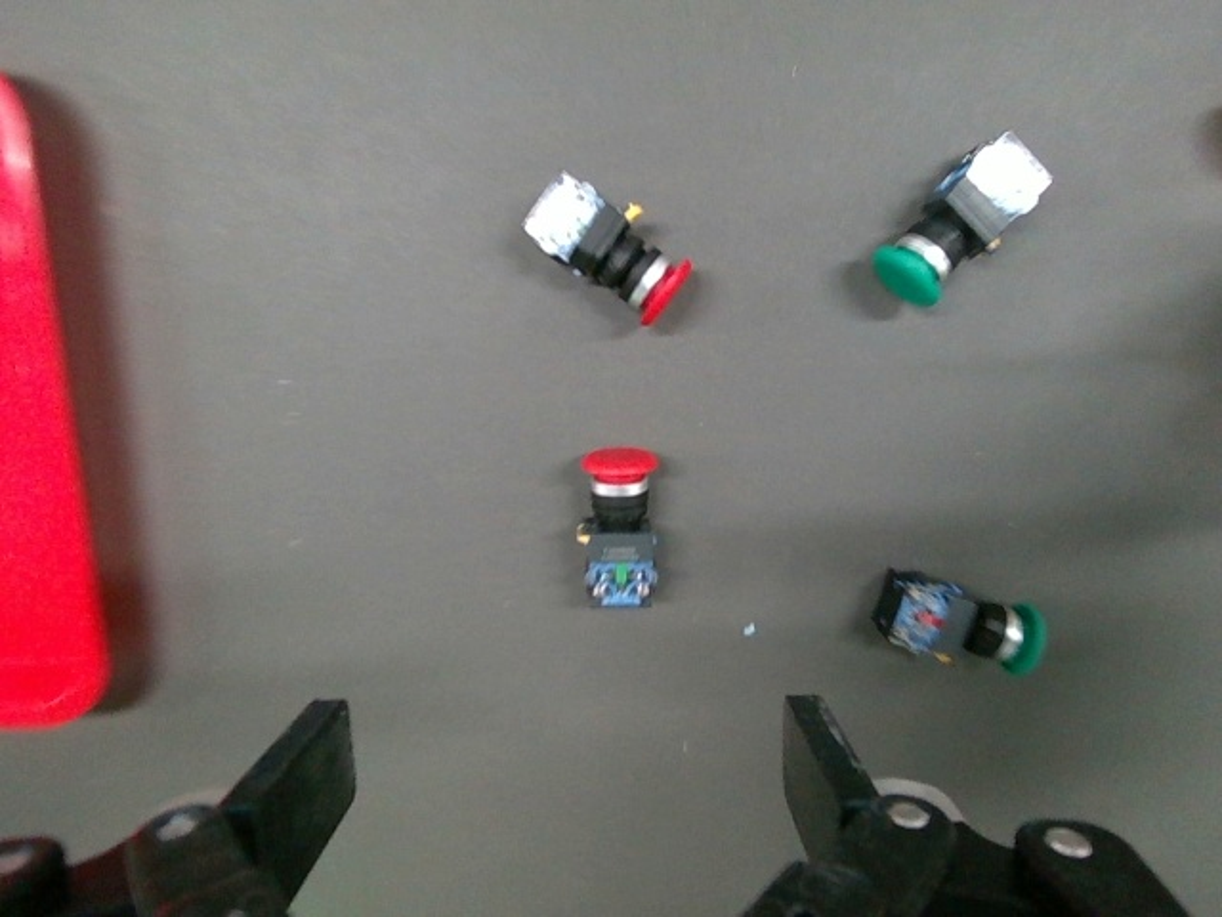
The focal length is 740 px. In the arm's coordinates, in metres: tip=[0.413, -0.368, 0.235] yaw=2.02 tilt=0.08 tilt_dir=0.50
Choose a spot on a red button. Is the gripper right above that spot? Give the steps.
Red button: at (621, 463)
Going straight down, the gripper lands at: (595, 518)
Error right in the picture ≈ 0.013 m
Error up in the picture ≈ 0.028 m
Picture right, in the arm's axes = (cos(yaw), sin(yaw)) = (cos(2.02), sin(2.02)) = (-0.434, 0.901)
Picture up, in the arm's axes = (-sin(yaw), cos(yaw)) = (-0.901, -0.434)
Move = error right * picture right + error up * picture up = 0.013 * (-0.434, 0.901) + 0.028 * (-0.901, -0.434) = (-0.031, 0.000) m
New position = tip + move = (0.413, -0.368) + (-0.031, 0.000) = (0.382, -0.368) m
Length of the move = sqrt((-0.031)^2 + 0.000^2) = 0.031 m
Lined up (within 0.02 m)? 0.031 >= 0.02, so no
